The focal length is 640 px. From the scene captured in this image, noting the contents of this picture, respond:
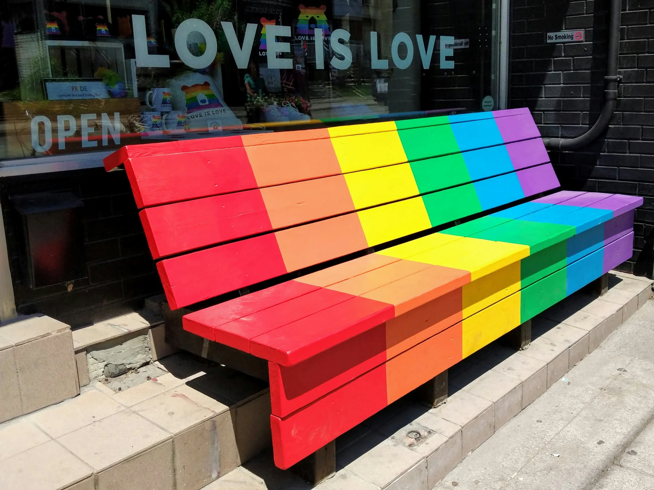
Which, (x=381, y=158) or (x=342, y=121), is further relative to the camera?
(x=342, y=121)

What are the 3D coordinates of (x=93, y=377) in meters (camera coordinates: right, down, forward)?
(-1.05, 0.60, 2.88)

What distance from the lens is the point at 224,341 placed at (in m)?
2.35

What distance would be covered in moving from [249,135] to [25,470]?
1.73m

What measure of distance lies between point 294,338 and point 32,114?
1.81 meters

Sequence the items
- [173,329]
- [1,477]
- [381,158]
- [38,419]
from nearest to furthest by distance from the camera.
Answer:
[1,477] → [38,419] → [173,329] → [381,158]

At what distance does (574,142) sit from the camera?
199 inches

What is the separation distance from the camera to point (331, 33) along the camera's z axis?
4484 millimetres

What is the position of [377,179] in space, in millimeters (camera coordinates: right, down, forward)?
(281, -367, 3576)

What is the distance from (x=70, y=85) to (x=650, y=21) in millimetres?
3898

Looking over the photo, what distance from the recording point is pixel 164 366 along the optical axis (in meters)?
3.01

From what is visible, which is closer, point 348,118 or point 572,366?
point 572,366

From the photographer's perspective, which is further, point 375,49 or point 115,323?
point 375,49

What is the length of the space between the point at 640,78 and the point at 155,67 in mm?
3421

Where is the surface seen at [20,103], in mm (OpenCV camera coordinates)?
(-1441, -666, 3010)

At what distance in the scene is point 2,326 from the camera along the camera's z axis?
2.77 m

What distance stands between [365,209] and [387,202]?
0.21m

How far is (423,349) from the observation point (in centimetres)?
276

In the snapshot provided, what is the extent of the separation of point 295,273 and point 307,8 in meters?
2.02

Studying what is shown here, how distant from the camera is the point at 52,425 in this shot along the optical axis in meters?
2.46

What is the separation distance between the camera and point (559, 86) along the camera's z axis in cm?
514

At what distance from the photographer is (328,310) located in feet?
8.16

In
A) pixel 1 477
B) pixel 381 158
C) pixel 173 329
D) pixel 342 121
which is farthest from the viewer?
pixel 342 121
